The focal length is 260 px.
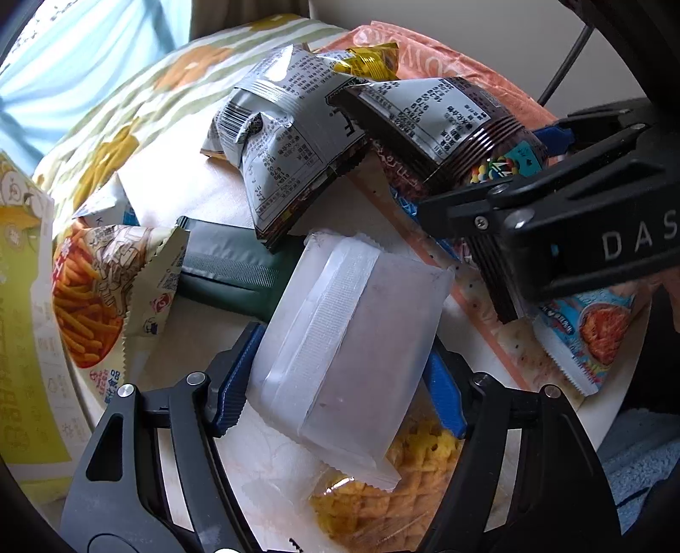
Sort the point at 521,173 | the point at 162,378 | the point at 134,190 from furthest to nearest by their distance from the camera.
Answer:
the point at 134,190 → the point at 162,378 → the point at 521,173

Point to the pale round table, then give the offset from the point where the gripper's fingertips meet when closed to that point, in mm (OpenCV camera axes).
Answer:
(204, 192), offset (-89, -81, 21)

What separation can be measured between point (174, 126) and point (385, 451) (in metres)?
0.615

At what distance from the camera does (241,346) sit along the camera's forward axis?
0.091m

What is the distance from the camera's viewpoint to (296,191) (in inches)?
4.38

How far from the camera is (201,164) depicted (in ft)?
0.530

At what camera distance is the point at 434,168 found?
8.6 cm

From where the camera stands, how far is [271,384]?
0.079m

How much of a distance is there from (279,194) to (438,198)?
0.219 feet

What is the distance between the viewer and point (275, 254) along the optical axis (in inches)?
4.98

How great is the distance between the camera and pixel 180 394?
0.060 m

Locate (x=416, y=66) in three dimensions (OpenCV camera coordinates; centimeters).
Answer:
(7.7, -19.4, 19.9)

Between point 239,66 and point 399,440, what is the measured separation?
0.793 meters

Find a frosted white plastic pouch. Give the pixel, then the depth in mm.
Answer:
(353, 340), 84 mm

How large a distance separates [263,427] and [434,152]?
0.139m

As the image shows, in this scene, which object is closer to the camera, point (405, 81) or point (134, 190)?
point (405, 81)

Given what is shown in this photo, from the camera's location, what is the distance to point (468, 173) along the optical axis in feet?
0.265

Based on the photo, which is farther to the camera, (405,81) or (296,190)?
(296,190)

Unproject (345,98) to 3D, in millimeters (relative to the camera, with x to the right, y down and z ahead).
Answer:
(2, -66, 91)
